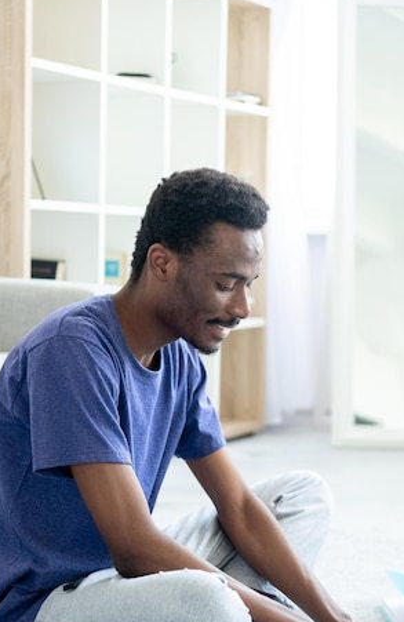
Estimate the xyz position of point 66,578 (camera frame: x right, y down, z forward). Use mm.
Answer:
(-187, 370, 1749)

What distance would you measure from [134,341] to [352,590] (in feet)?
2.93

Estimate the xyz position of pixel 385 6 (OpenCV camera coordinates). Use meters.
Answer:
(0.61, -1.01, 4.23)

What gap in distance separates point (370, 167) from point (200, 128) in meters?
0.58

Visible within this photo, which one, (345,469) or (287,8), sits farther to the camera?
(287,8)

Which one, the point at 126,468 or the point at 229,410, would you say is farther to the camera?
the point at 229,410

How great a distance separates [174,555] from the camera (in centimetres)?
164

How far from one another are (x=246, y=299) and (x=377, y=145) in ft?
8.64

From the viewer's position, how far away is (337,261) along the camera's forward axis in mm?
4197

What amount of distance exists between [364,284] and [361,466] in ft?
2.29

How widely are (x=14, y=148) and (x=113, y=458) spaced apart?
1930 mm

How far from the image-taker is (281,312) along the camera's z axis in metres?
4.59

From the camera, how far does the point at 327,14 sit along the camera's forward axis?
472cm

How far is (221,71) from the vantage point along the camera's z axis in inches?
162

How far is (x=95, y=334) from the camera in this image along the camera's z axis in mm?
1690

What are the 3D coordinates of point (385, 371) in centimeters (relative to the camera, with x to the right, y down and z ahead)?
(61, 20, 422)

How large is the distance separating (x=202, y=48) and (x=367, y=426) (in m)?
1.35

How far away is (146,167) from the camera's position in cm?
400

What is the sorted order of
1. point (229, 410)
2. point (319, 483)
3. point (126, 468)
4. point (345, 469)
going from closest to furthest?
point (126, 468), point (319, 483), point (345, 469), point (229, 410)

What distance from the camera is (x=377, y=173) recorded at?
13.9 ft

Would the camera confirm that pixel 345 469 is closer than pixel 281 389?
Yes

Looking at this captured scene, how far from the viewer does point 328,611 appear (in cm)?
176

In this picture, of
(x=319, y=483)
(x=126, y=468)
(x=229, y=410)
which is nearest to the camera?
(x=126, y=468)
